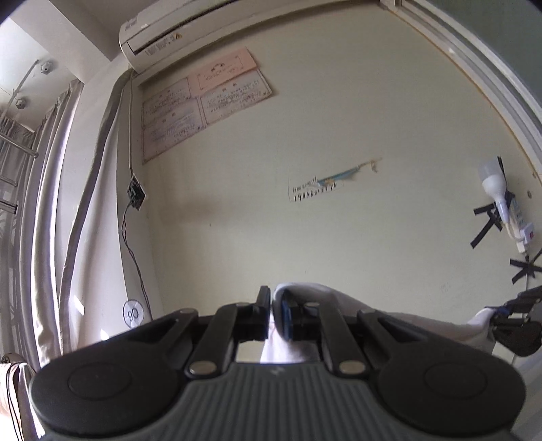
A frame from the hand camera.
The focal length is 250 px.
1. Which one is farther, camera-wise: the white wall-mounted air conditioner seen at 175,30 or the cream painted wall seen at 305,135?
The white wall-mounted air conditioner
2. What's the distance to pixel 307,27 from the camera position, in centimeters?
86.7 cm
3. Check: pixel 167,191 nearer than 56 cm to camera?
No
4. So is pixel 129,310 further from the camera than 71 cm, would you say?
No
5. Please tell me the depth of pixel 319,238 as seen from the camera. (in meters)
0.641 m
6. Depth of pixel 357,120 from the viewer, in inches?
27.5 in
